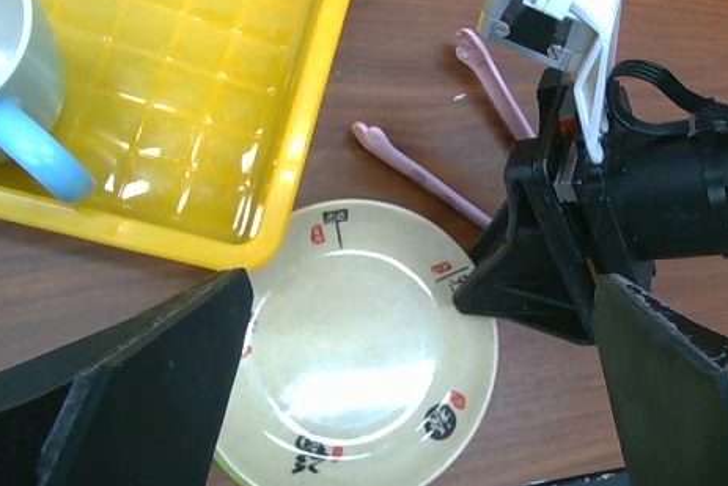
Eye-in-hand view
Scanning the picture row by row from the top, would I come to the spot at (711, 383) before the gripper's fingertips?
No.
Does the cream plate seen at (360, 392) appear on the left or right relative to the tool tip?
Left!
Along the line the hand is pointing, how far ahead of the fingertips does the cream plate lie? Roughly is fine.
Roughly 0.05 metres ahead of the tips.
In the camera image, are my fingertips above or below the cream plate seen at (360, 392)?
The fingertips appear above the cream plate seen at (360, 392) in the camera image.
